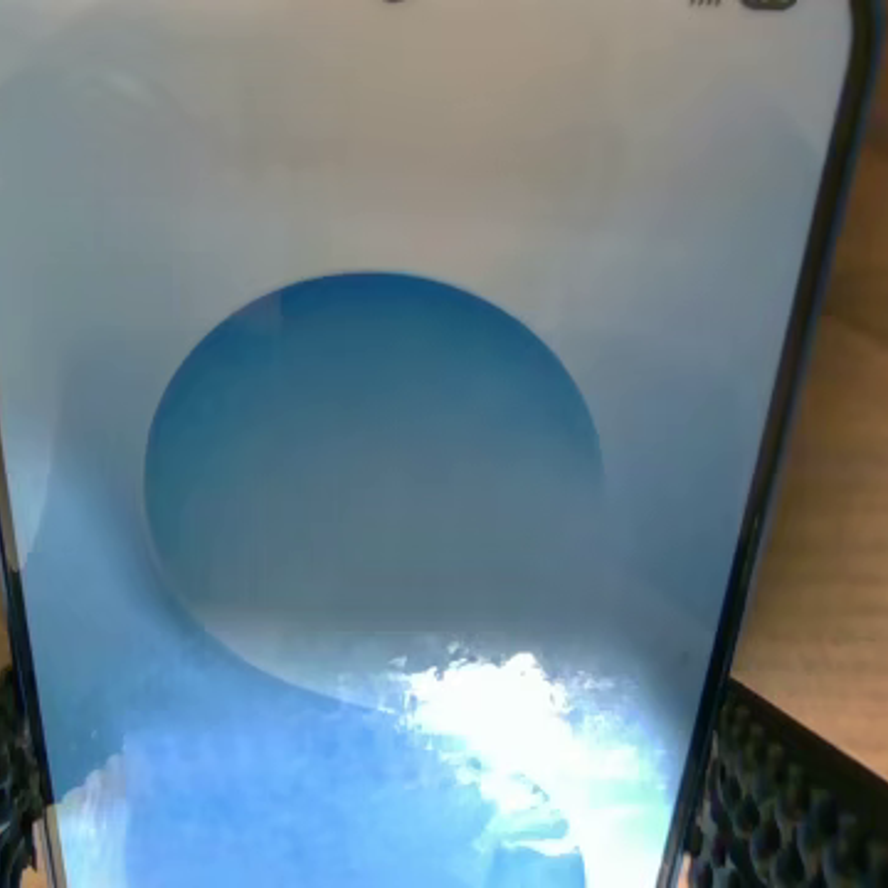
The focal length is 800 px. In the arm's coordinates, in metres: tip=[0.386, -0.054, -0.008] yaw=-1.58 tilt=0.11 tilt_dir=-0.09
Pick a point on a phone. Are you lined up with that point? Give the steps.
Phone: pixel (393, 245)
Going straight down, the gripper lands at: (361, 728)
Offset right in the image ≈ 0.002 m
Offset up in the image ≈ 0.056 m
Image right, in the arm's axes = (cos(yaw), sin(yaw)) = (cos(-1.58), sin(-1.58)) = (-0.009, -1.000)
Image up, in the arm's axes = (-sin(yaw), cos(yaw)) = (1.000, -0.009)
Move = offset right × image right + offset up × image up = 0.002 × (-0.009, -1.000) + 0.056 × (1.000, -0.009) = (0.056, -0.003) m
Goal = tip + move = (0.386, -0.054) + (0.056, -0.003) = (0.442, -0.057) m
Length of the move = √(0.056² + (-0.003)²) = 0.056 m
Lined up (within 0.02 m)? 0.056 ≥ 0.02, so no
